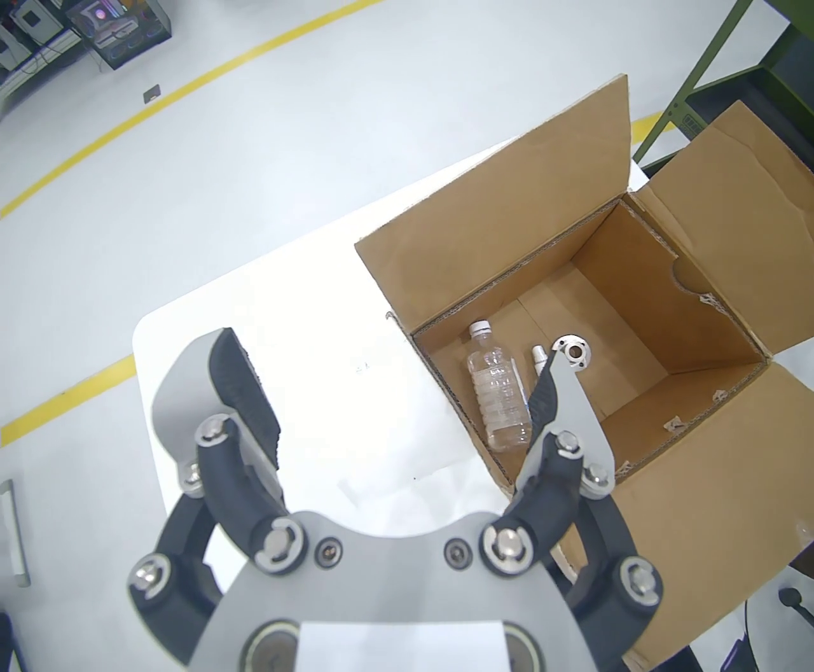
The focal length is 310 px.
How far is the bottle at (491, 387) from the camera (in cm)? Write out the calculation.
True size: about 6.2 cm
Edge pixels: (475, 392), (519, 380)
Size in pixels = sqrt((519 - 475)^2 + (392 - 380)^2) = 46 px
Distance from the camera = focal length * true size / size in pixels = 310 * 6.2 / 46 = 41.8 cm
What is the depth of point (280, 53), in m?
1.579
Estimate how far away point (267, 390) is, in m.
0.517
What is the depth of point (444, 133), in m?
1.318
